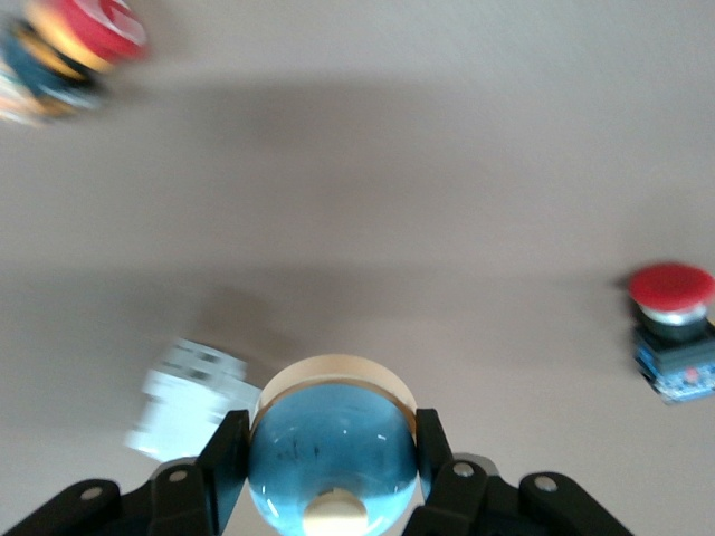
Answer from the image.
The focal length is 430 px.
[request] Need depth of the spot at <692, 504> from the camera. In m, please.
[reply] around 0.327 metres
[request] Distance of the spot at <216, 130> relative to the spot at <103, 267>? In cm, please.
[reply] around 11.9 centimetres
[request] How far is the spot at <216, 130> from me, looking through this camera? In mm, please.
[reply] around 229 millimetres
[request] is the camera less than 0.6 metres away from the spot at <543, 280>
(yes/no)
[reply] yes
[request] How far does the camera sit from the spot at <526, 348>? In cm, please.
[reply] around 27.7 centimetres
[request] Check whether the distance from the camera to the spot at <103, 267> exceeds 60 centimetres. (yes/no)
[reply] no
